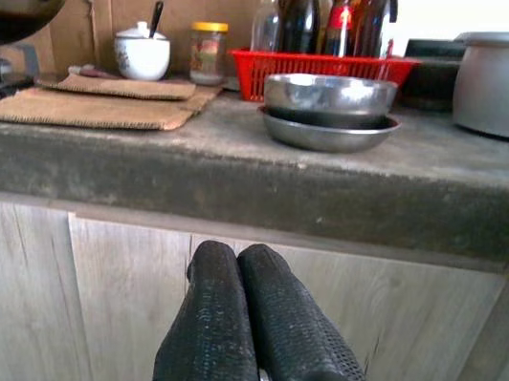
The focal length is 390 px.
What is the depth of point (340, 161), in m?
0.386
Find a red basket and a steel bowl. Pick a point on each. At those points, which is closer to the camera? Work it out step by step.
Red basket: at (254, 66), depth ≈ 65.2 cm
Steel bowl: at (342, 102), depth ≈ 39.3 cm
Compare the depths: 39.3 < 65.2
Answer: steel bowl
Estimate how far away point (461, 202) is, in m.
0.360
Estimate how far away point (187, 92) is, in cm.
66.0
